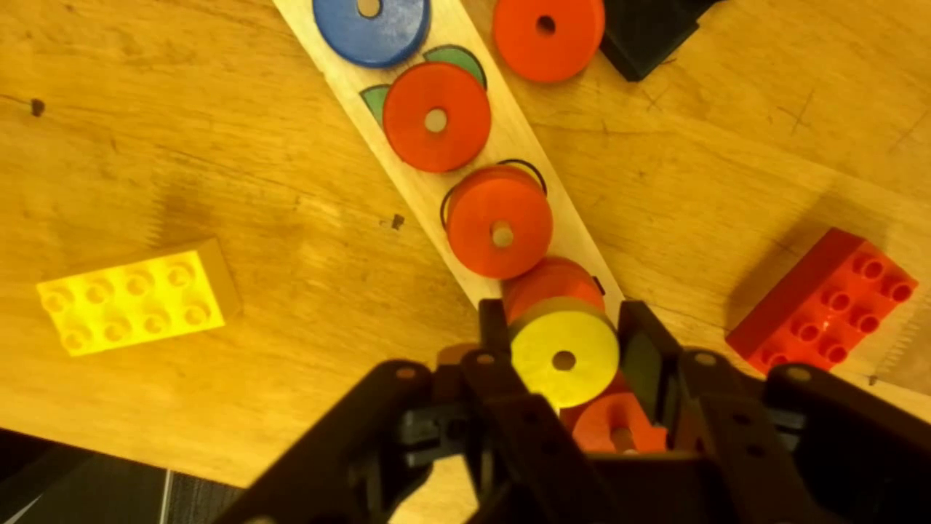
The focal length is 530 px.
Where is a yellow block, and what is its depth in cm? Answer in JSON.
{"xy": [139, 298], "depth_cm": 19.9}
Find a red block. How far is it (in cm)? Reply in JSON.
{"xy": [822, 306], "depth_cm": 20.7}
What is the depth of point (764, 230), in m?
0.217
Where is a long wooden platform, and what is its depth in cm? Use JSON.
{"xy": [505, 124], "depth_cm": 19.2}
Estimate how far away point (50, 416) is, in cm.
24.3
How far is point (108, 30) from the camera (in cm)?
19.0
